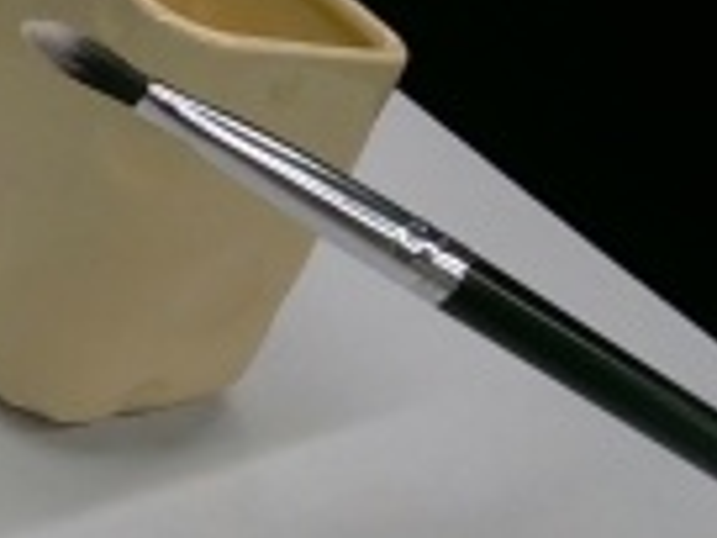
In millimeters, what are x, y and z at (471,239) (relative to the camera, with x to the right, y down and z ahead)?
(46, -11, 490)

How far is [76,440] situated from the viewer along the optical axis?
0.275 m

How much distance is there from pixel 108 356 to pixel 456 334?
0.581ft

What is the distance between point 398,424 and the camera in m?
0.346

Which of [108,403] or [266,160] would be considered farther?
[108,403]

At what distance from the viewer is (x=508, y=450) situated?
363 mm

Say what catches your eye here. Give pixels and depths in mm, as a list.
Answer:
- cup (139, 187): 235 mm
- brush (361, 229): 126 mm

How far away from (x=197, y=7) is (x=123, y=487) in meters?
0.128

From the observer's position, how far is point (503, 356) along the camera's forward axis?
0.414 metres

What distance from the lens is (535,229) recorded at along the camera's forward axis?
0.534 metres

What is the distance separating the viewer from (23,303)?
253mm

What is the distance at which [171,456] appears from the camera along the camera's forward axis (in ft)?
0.941

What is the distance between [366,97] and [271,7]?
0.169 ft

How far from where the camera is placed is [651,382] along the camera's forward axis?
141 mm

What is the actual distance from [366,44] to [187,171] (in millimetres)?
63

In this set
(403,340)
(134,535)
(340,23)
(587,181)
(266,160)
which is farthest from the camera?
(587,181)

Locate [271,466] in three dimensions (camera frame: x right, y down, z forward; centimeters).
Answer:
(-2.4, 5.3, 30.2)

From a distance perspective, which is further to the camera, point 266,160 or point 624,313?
point 624,313
